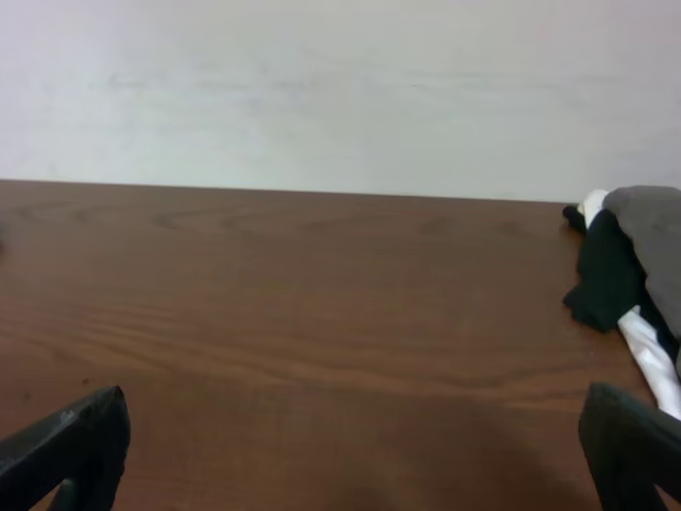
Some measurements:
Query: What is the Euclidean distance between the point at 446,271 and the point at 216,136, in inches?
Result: 14.3
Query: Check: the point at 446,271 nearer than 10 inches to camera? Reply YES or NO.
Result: NO
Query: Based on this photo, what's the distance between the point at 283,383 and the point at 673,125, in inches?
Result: 20.8
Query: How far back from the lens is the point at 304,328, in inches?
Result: 15.3
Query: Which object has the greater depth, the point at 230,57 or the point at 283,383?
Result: point at 230,57
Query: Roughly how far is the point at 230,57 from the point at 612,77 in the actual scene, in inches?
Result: 17.6
